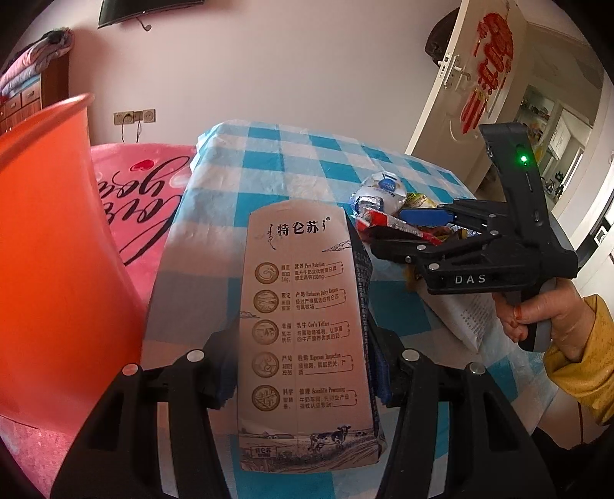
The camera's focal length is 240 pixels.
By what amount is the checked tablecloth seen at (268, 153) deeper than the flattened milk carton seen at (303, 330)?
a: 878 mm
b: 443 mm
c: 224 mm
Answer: c
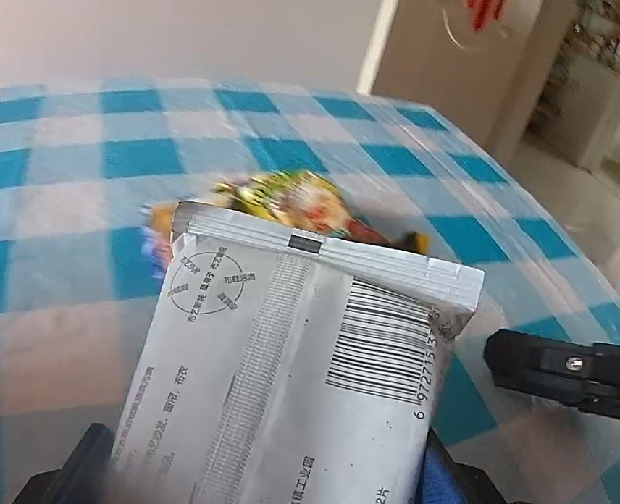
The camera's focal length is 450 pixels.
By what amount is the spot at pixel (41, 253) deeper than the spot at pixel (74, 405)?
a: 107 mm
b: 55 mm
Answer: b
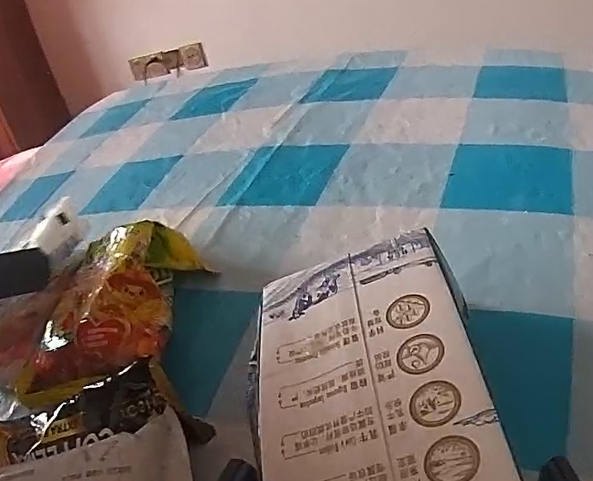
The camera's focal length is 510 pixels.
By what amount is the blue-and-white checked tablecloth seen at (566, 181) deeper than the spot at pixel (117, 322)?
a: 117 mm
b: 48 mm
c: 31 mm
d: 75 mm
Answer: c
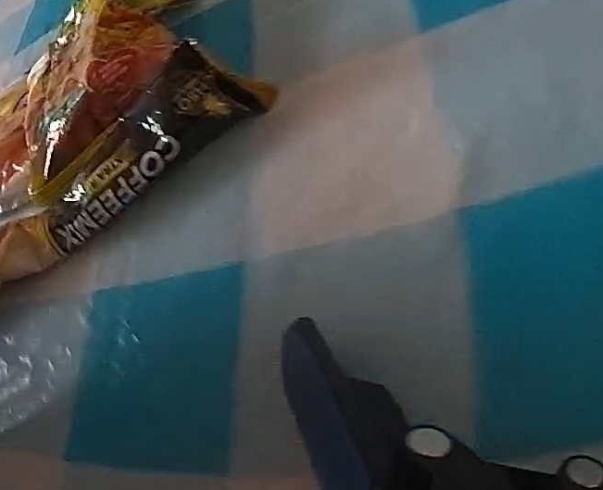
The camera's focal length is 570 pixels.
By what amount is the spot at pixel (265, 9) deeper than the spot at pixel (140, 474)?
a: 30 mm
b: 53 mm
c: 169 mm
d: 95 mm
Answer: b
